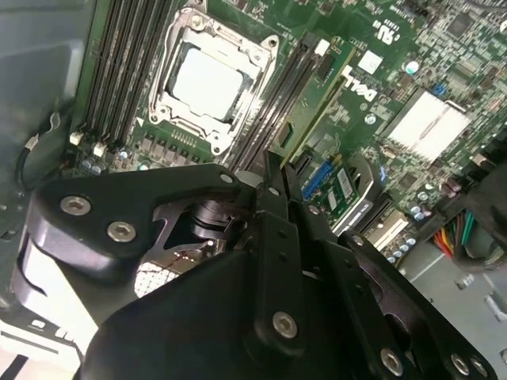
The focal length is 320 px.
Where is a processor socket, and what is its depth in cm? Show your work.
Position in the image: (214, 71)
Edge pixels: (193, 134), (228, 28)
Size in pixels = sqrt((228 - 193)^2 + (134 - 28)^2) = 112 px
Actual size: about 8.3 cm
Distance = focal length * actual size / size in pixels = 320 * 8.3 / 112 = 23.7 cm
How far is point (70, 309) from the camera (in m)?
0.069
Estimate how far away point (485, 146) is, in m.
0.244
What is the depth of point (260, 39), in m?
0.217
